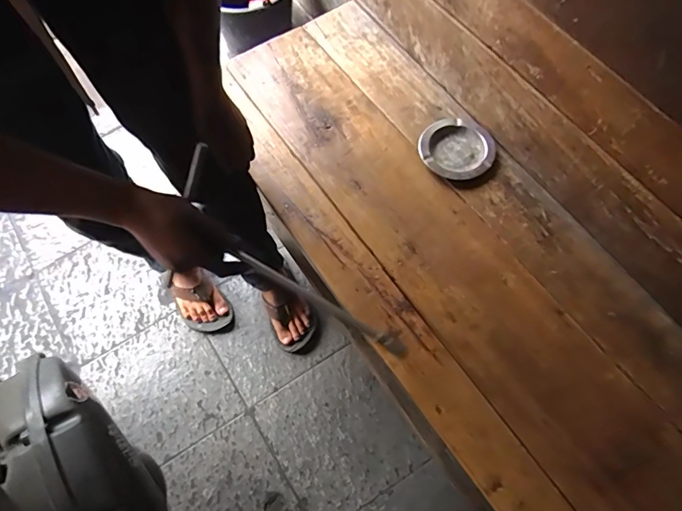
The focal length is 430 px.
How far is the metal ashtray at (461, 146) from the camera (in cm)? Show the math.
Edge pixels: (417, 150), (496, 150)
Real span: about 12.9 cm
Apparent span = 496 - 417 = 79 px
Distance = focal length * real span / apparent span = 430 * 12.9 / 79 = 70.2 cm
